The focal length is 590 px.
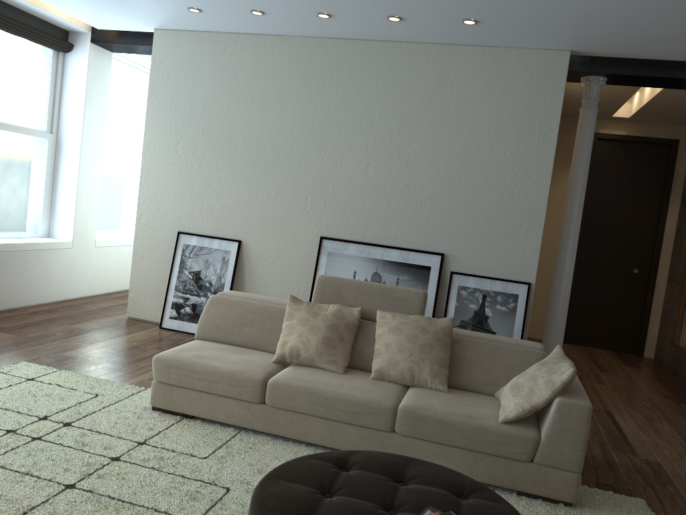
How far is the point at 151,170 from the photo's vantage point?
20.1 feet

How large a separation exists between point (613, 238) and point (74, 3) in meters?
6.81

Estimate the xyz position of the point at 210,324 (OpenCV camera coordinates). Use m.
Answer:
(-0.93, 0.47, 4.20)

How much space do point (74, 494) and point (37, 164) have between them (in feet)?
16.0

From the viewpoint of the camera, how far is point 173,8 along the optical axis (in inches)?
208

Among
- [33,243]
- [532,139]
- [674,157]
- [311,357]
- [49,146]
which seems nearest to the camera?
[311,357]

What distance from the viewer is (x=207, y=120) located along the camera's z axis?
19.5 ft

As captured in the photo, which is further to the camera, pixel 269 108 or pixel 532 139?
pixel 269 108

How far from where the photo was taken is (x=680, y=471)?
153 inches

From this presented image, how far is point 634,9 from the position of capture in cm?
401

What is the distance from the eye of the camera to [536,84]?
16.8ft

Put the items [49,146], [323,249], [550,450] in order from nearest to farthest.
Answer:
[550,450] → [323,249] → [49,146]

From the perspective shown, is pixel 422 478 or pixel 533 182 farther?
pixel 533 182

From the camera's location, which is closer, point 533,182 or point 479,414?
point 479,414

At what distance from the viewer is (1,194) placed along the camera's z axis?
6.10 m

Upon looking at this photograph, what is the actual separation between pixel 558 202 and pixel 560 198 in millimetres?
51

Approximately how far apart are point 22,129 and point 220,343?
3.81 m

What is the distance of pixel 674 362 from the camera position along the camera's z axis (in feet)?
22.5

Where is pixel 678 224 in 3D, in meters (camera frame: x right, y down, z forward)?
(4.21, -0.41, 7.44)

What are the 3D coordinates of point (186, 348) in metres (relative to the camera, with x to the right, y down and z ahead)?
(-1.03, 0.60, 3.91)

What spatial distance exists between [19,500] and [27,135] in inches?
192

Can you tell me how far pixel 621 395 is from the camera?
5.63m

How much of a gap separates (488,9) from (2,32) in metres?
4.72
